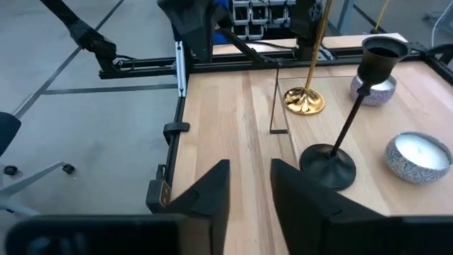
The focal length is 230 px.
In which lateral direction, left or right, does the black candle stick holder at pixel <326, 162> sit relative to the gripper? right
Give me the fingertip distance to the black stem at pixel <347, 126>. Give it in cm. 17.0
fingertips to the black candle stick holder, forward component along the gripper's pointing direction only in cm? 14.9
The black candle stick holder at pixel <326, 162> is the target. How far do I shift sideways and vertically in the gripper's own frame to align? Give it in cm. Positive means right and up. 11.0, -8.0
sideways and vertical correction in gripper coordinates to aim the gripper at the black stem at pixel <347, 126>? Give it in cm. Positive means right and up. 11.3, -2.4
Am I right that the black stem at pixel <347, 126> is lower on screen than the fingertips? no
